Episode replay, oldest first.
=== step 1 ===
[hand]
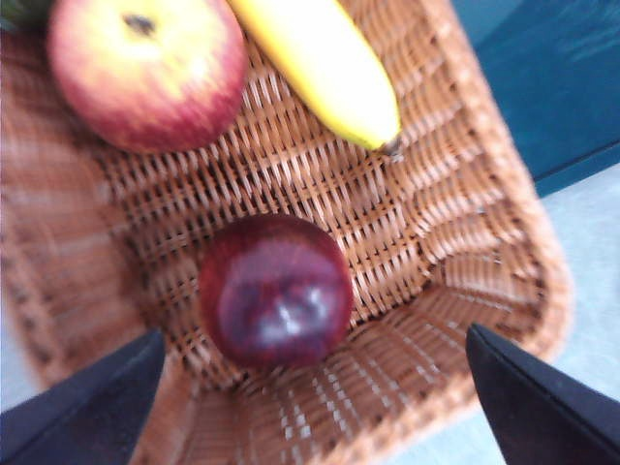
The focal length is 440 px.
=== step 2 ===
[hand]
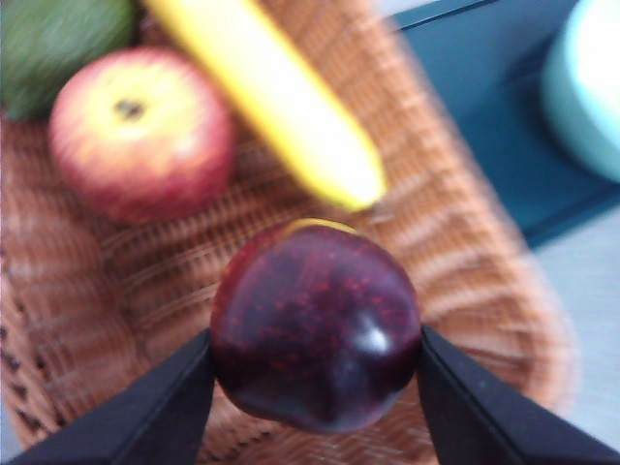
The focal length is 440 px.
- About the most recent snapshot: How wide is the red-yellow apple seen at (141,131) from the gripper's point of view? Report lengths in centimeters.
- About 6.7 cm
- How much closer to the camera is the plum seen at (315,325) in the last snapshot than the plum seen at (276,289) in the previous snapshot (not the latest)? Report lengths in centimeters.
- 5.6 cm
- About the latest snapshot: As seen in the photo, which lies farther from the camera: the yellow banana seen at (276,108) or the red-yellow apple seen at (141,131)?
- The yellow banana
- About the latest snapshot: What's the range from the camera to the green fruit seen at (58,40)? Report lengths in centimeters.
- About 18.4 cm
